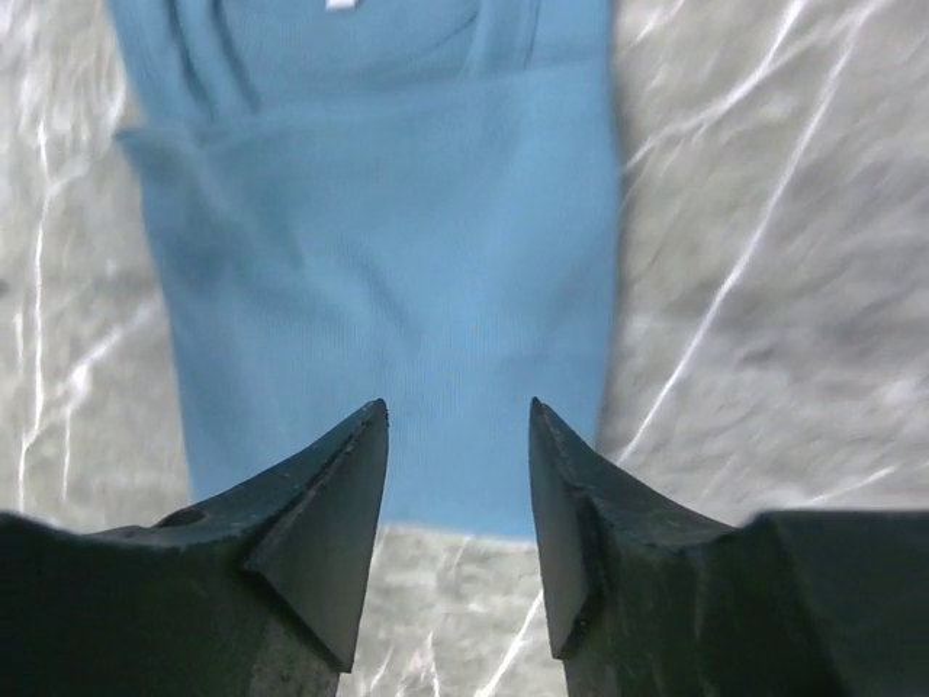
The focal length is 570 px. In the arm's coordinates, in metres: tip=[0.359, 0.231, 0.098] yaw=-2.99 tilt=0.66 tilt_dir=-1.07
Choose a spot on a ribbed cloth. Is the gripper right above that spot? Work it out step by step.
Ribbed cloth: at (382, 180)
Going straight down, the gripper lands at: (520, 340)
Offset right in the picture: about -0.055 m
Offset up in the picture: about 0.062 m
Picture right, in the arm's axes = (cos(yaw), sin(yaw)) = (cos(-2.99), sin(-2.99)) = (-0.989, -0.151)
Picture up, in the arm's axes = (-sin(yaw), cos(yaw)) = (0.151, -0.989)
Move = offset right * picture right + offset up * picture up = -0.055 * (-0.989, -0.151) + 0.062 * (0.151, -0.989) = (0.064, -0.053) m
Target = tip + move = (0.359, 0.231) + (0.064, -0.053) = (0.423, 0.178) m
Length of the move = sqrt(0.064^2 + (-0.053)^2) = 0.083 m
Lined up (within 0.02 m)? 0.083 >= 0.02, so no
